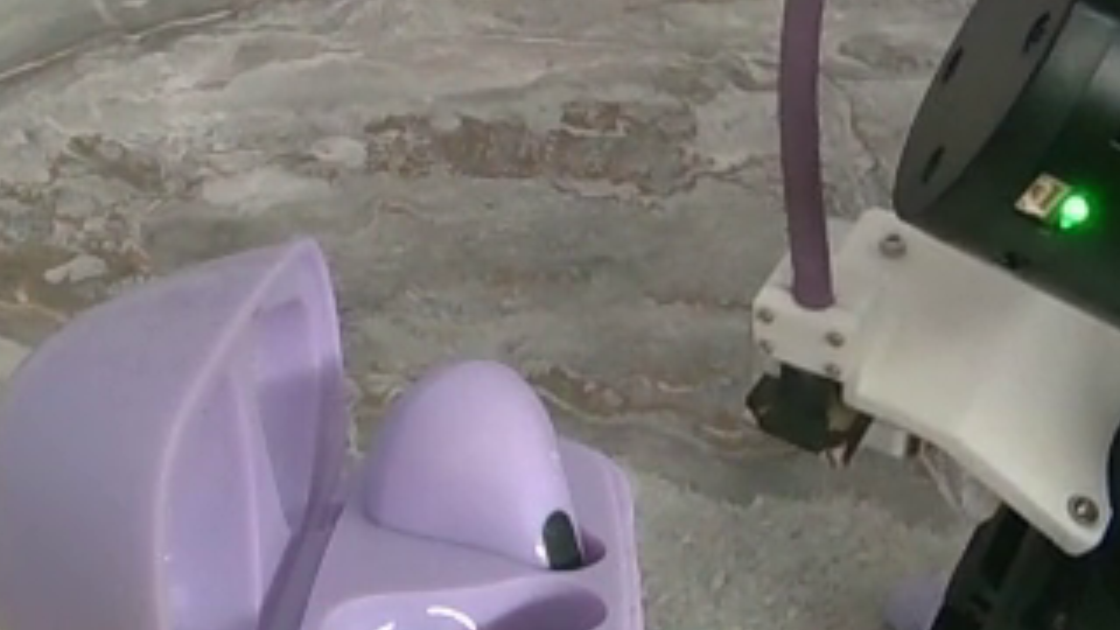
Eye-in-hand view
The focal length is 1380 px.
<question>Suppose a caption reads 'the earbud at (x=463, y=467) appears on the right side of the lid'. Is the caption in error?</question>
<answer>No.</answer>
<question>If the earbud at (x=463, y=467) were spun around to face directly away from the lid, which side of the picture would it be facing, left or right?</question>
<answer>Right.</answer>
<question>Would the lavender charging case at (x=190, y=575) be on the left or right hand side of a person looking over the camera's shoulder?</question>
<answer>Left.</answer>
